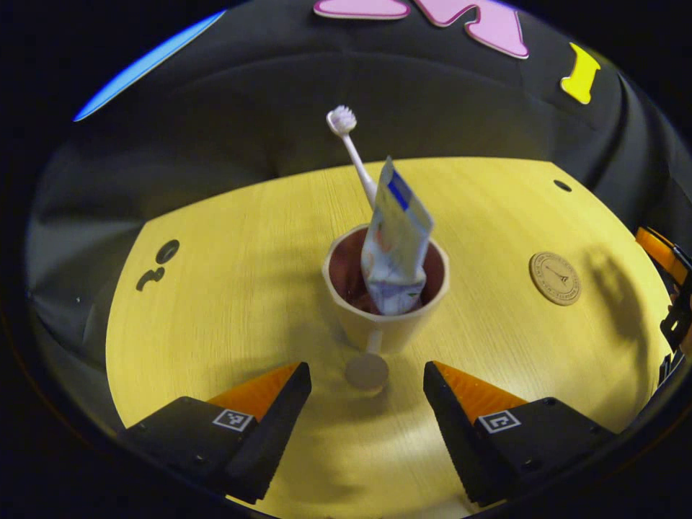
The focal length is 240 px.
From the lens, the cup located at (385, 322) is about 116 mm away.
Depth-wise, point (259, 125) exceeds the coaster located at (555, 278) by 52 mm.
Point (220, 305) sits 235 mm from the camera.
The estimated depth of point (538, 277) from the camera is 212 mm.
The range from the camera to point (437, 138) is 337 mm.
The range from the camera to point (213, 243) is 305 mm.
Point (309, 322) lies at roughly 215 mm from the camera.
In the real scene, the cup located at (385, 322) and the coaster located at (555, 278) are separated by 263 mm, point to point.
